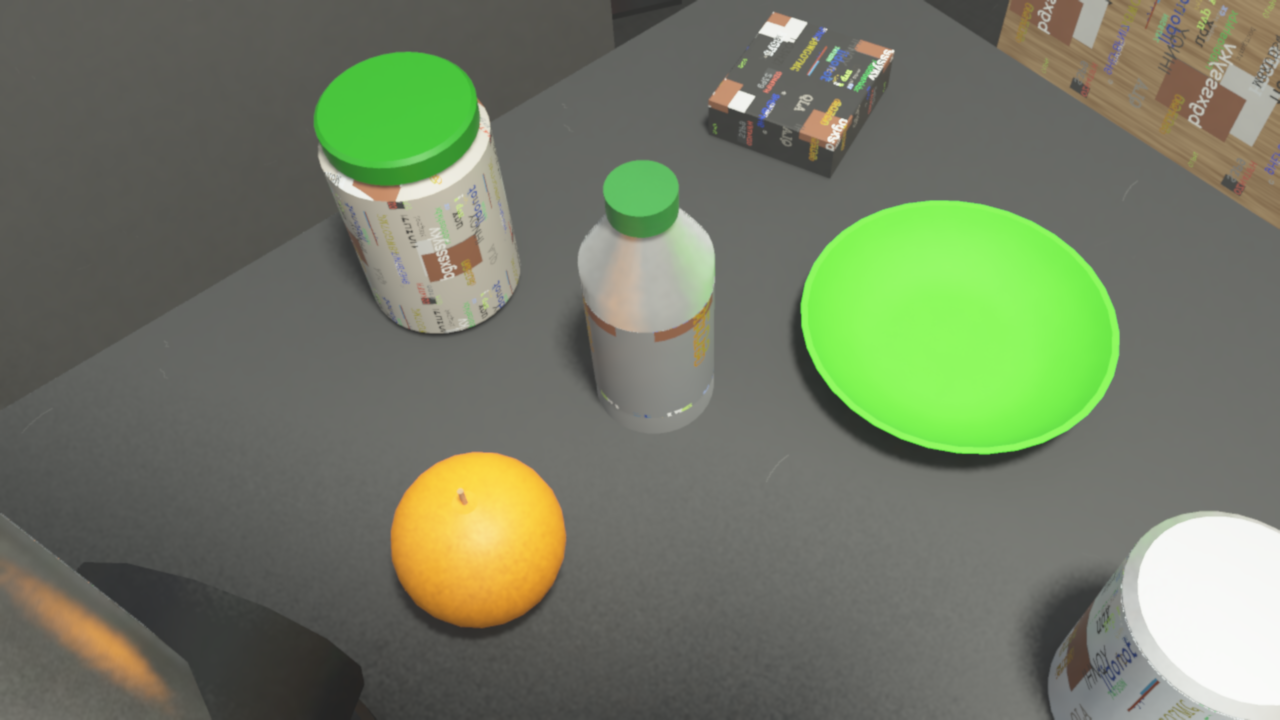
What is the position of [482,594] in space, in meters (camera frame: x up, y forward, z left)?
(-0.095, 0.456, 0.064)

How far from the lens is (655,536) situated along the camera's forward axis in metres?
0.522

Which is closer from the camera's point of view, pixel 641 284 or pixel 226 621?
pixel 226 621

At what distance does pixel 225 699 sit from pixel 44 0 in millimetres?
570

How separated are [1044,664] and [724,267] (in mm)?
254

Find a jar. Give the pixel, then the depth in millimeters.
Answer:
[419,189], 501 millimeters

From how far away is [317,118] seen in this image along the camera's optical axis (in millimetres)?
505

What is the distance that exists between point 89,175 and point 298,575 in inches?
18.16

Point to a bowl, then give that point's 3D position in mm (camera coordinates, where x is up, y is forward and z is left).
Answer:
(960, 327), at (17, 573, -163)

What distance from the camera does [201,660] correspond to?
34.8cm

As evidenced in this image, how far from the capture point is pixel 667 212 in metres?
0.445

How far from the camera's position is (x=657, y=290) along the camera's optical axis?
465mm

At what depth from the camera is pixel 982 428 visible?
1.756ft

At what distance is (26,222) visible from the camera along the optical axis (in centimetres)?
82.2

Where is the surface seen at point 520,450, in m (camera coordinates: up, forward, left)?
(-0.044, 0.551, 0.058)

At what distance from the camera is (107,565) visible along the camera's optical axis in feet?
1.204

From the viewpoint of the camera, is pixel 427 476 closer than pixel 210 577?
Yes

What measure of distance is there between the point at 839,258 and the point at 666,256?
0.149 m

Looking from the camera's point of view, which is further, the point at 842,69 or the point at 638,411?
the point at 842,69
